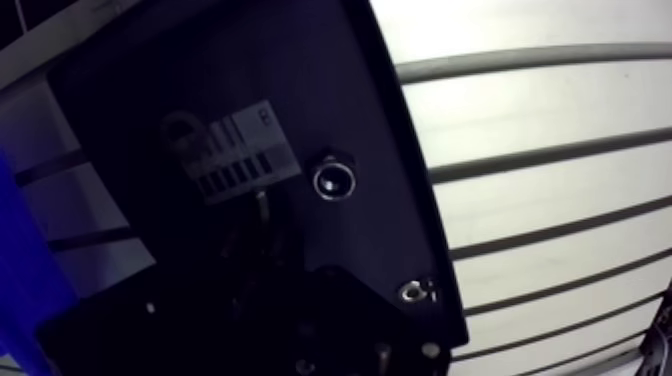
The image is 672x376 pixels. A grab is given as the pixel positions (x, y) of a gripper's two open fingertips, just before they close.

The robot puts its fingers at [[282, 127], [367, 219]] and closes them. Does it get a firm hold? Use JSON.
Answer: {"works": true}

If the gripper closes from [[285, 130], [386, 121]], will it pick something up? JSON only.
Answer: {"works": false, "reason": "misses"}

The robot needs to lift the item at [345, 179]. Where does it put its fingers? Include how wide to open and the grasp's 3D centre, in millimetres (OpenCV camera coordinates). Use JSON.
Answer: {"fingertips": [[287, 171], [383, 171]], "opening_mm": 41, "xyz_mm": [1, -12, 163]}

